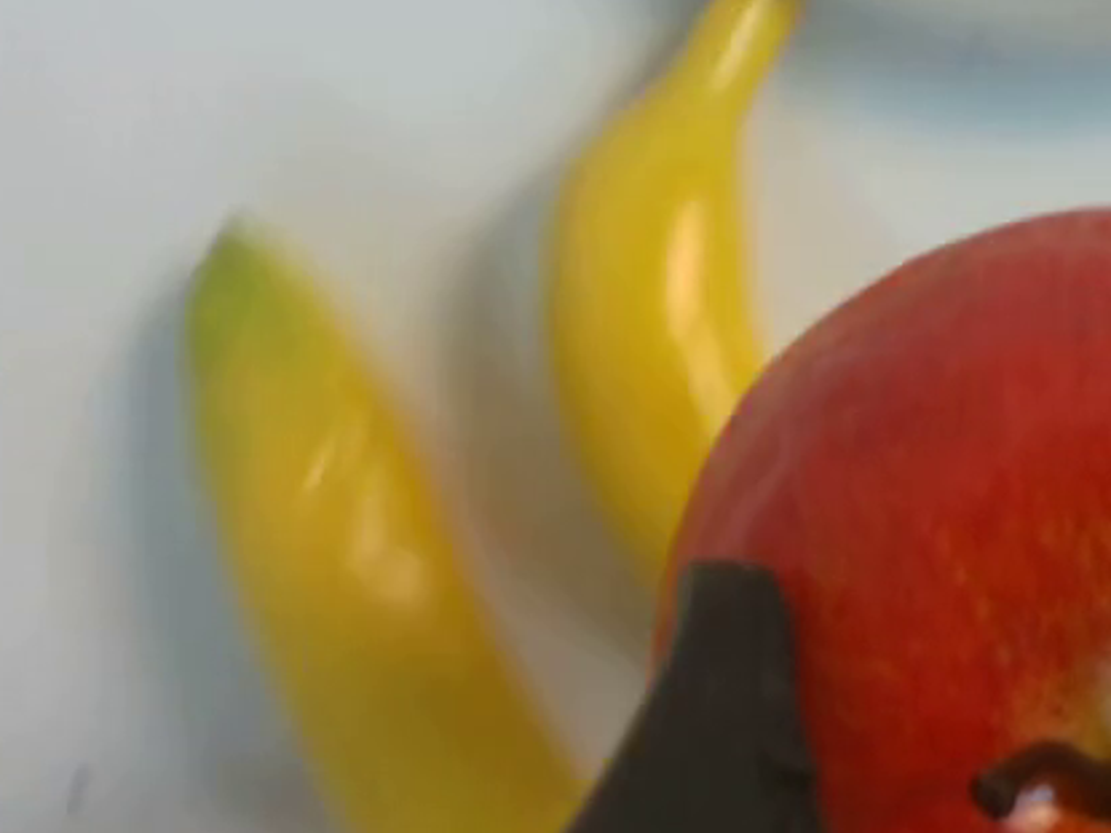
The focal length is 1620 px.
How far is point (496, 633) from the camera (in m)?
0.255
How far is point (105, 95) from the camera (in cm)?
28.1
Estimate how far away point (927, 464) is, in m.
0.102
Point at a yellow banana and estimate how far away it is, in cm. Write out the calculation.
Position in the image: (435, 756)
Opposite edges: (256, 632), (447, 536)
Size in the image = √((447 - 256)² + (632 - 536)²) = 214 px
Actual size ≈ 3.2 cm
Distance from the camera = focal length × actual size / size in the image = 1620 × 3.2 / 214 = 24.2 cm
